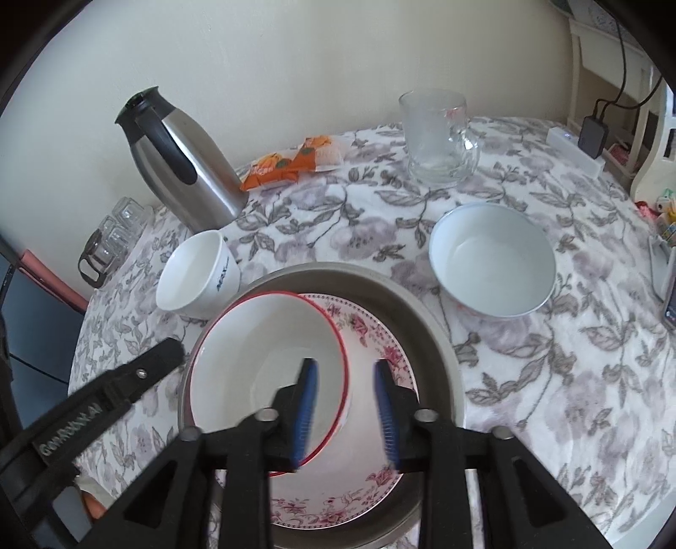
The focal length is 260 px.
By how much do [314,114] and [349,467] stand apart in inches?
22.26

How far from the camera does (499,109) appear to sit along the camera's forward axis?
0.37 meters

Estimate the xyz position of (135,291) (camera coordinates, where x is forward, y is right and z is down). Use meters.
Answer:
(0.408, -0.424, -0.014)

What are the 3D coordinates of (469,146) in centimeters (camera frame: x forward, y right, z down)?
(21.1, 12.9, -15.5)

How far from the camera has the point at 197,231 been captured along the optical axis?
0.38 m

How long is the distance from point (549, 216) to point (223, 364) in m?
0.37

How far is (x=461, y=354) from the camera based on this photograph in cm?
20.5

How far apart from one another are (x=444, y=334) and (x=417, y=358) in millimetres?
23

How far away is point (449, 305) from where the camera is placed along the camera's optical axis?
0.745 ft

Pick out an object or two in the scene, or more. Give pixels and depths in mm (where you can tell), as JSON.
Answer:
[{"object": "floral tablecloth", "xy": [549, 401], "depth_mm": 157}, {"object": "orange snack packet", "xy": [292, 163], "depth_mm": 363}, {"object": "grey plate", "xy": [440, 359], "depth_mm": 152}, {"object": "white squarish bowl", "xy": [199, 275], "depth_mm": 338}, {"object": "steel thermos jug", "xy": [182, 161], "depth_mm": 241}, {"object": "glass mug", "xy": [440, 139]}]

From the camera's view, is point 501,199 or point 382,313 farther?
point 501,199

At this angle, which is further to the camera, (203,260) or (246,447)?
(203,260)

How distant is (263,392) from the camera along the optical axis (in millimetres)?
183

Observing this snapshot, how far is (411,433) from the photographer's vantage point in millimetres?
68

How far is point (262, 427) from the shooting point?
6.9 cm

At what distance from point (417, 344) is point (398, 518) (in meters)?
0.12

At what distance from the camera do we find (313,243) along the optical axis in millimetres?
311

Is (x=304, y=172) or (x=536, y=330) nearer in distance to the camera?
(x=536, y=330)
